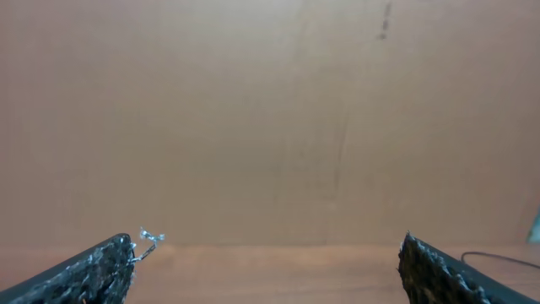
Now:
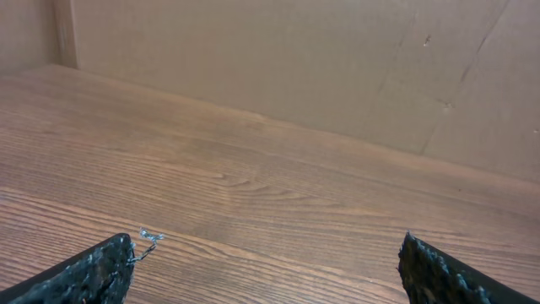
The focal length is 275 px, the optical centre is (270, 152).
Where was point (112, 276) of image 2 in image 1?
on the gripper
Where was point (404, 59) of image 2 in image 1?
[287, 173]
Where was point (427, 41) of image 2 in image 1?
[300, 157]
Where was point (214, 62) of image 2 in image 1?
[114, 209]
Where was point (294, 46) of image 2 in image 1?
[190, 181]
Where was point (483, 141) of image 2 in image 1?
[368, 221]
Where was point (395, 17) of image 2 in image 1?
[270, 144]
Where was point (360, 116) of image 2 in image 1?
[265, 226]
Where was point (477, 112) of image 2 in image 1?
[356, 201]
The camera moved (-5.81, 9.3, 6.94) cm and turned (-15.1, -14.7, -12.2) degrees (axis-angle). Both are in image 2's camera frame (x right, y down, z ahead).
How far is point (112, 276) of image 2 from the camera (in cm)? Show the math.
Match in image 1: it moves with the camera, so can't triangulate
Estimated depth ≈ 8.2 cm
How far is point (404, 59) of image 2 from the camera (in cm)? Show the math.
Match in image 1: (287, 173)
Lens distortion: small
With the camera's turn undone = (287, 173) rotated by (15.1, 14.7, 12.2) degrees = (364, 111)
Shift in y = 111 - 59 = 52 px
Pixels from centre = 111 - 152 = -41 px
Depth = (focal length · move down - pixels from centre · move ahead) / shift = (275 · 9.3 - (-41) · 6.94) / 52 = (2557.5 - (-284.54)) / 52 = 2842.04 / 52 = 54.7 cm
